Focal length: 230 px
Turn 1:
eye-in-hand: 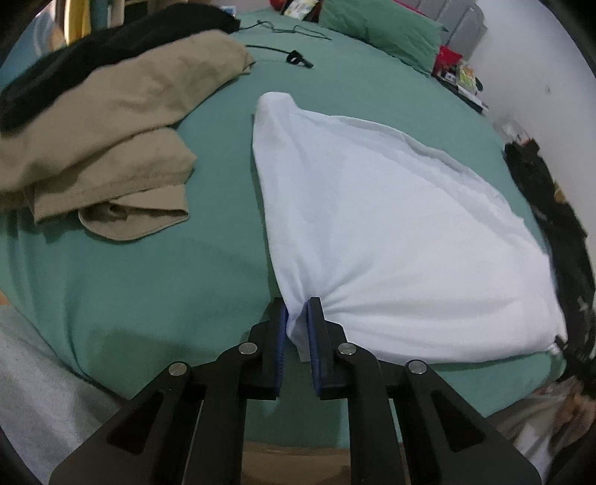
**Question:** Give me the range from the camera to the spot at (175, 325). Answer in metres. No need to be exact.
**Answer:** It's 0.10 metres away.

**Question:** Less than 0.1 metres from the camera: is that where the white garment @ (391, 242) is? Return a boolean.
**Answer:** false

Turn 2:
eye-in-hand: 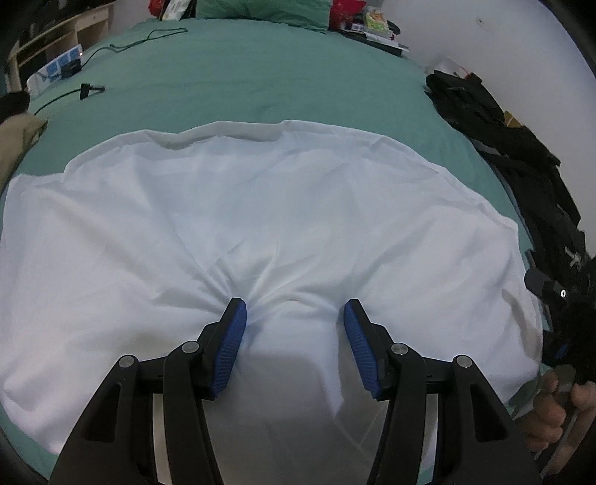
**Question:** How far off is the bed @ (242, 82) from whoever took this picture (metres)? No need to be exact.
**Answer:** Approximately 0.25 metres.

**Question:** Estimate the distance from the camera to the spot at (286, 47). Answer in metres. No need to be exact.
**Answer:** It's about 0.39 metres away.

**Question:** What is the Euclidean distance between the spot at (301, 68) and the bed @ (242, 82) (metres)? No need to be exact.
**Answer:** Looks like 0.14 metres.

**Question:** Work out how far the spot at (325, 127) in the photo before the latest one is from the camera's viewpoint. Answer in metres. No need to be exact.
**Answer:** 0.21 metres or so.

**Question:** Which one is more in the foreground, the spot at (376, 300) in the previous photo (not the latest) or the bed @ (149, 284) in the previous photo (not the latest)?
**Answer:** The bed @ (149, 284) in the previous photo (not the latest).

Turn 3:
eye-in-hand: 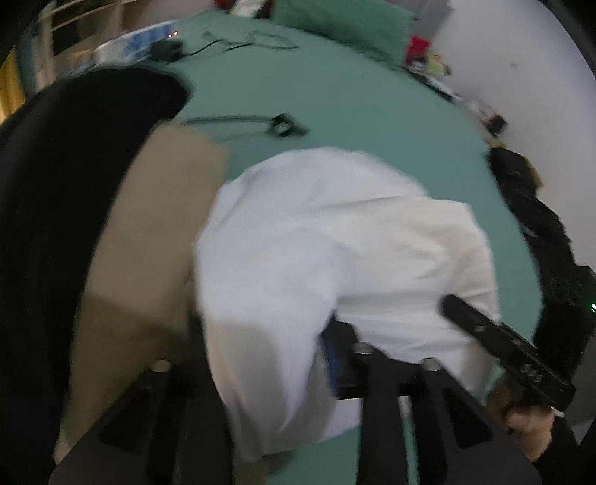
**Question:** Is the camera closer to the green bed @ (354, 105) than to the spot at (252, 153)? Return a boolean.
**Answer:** false

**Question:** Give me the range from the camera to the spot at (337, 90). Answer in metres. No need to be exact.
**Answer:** 0.36 metres or so.

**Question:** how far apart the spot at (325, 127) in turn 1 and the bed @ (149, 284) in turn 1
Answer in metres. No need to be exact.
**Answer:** It comes to 0.21 metres.

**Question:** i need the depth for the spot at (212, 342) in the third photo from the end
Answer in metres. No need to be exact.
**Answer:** The spot at (212, 342) in the third photo from the end sits about 0.11 metres away.

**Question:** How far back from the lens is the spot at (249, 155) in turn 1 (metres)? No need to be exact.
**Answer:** It's about 0.17 metres away.

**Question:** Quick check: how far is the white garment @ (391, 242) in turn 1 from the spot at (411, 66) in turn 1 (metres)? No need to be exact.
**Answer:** About 1.16 metres apart.

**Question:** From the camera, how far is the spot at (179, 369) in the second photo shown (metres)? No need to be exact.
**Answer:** Maybe 0.06 metres.

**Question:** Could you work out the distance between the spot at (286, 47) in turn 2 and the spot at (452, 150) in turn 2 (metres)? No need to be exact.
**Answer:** roughly 0.43 metres

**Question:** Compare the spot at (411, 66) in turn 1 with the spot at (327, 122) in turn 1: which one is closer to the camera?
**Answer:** The spot at (327, 122) in turn 1 is closer to the camera.

